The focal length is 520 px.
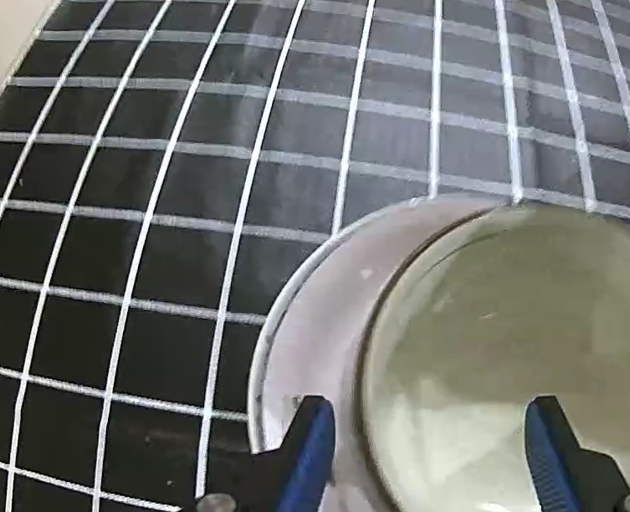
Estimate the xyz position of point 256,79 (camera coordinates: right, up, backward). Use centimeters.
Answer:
(-3.9, 10.8, -30.3)

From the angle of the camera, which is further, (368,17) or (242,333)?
(368,17)

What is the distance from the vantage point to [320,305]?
0.199 m

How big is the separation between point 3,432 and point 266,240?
0.169 m

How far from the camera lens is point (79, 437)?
21.1 centimetres

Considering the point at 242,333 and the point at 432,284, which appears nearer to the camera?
the point at 432,284

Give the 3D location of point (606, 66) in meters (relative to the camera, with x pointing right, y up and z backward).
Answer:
(0.219, 0.152, -0.330)

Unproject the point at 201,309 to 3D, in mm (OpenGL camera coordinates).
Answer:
(-55, -25, -240)

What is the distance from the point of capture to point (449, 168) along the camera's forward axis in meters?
0.279

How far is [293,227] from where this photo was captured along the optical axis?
260 mm

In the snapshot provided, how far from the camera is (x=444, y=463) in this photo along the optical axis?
0.140 metres

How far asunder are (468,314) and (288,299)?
0.076 metres

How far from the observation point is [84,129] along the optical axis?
0.930ft

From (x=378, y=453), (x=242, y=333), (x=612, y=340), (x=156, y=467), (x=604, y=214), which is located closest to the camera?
(x=378, y=453)

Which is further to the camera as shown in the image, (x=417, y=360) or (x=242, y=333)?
(x=242, y=333)

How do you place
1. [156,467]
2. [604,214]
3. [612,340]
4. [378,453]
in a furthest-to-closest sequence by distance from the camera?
[604,214]
[156,467]
[612,340]
[378,453]

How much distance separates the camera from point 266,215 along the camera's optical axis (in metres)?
0.262

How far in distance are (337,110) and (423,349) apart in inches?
7.40

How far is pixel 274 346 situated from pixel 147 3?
0.940 ft

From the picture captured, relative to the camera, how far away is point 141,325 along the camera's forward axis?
9.27 inches

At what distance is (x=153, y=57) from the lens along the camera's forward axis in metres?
0.309

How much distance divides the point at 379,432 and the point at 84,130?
25.9 cm

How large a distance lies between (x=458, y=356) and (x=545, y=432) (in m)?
0.054
